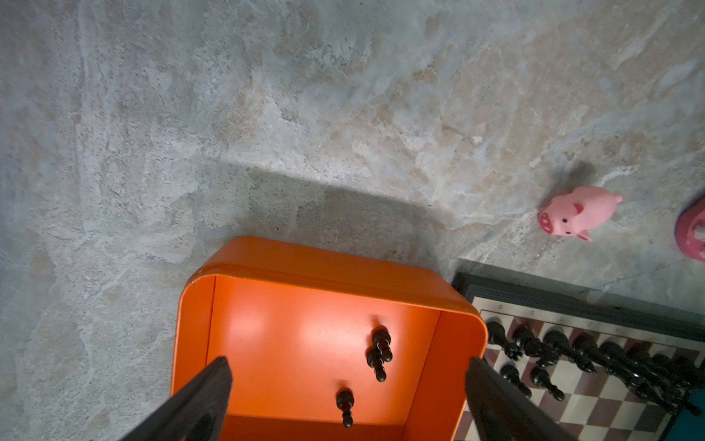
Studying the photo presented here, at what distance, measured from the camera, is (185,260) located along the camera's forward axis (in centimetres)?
18.2

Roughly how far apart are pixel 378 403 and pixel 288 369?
0.294 ft

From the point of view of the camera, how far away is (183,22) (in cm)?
15.1

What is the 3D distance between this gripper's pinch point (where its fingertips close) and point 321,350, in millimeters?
124

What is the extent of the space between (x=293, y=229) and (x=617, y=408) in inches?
14.13

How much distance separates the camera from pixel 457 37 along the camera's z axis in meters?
0.171

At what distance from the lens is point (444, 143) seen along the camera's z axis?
0.186m

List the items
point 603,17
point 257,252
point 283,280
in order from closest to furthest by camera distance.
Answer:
1. point 283,280
2. point 257,252
3. point 603,17

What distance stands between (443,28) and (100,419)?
0.383 m

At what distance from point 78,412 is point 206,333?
12.8 centimetres

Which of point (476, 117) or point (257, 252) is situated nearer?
point (257, 252)

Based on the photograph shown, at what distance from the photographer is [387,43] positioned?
0.166m

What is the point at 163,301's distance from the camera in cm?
18.6

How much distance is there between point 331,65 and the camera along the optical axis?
165 mm

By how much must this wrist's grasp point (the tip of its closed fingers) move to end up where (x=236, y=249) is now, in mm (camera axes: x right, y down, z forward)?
(-69, -37, 63)

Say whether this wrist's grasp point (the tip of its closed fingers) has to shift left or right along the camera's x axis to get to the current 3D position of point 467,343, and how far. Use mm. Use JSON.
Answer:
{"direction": "right", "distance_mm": 83}

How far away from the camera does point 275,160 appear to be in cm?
17.4

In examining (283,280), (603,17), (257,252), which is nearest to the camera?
(283,280)

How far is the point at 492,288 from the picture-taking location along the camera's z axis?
201mm

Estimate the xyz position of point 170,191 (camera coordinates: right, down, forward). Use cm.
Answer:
(-12.2, -2.2, 17.0)

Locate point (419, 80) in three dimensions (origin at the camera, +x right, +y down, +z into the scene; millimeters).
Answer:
(50, -95, 174)

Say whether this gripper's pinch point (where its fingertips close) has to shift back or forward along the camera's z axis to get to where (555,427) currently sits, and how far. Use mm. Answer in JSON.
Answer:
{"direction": "back", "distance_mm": 32}

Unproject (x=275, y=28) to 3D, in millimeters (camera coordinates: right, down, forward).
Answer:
(-46, -117, 157)

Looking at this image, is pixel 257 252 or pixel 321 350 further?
pixel 321 350

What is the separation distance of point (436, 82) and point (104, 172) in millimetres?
232

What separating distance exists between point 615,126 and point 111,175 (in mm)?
376
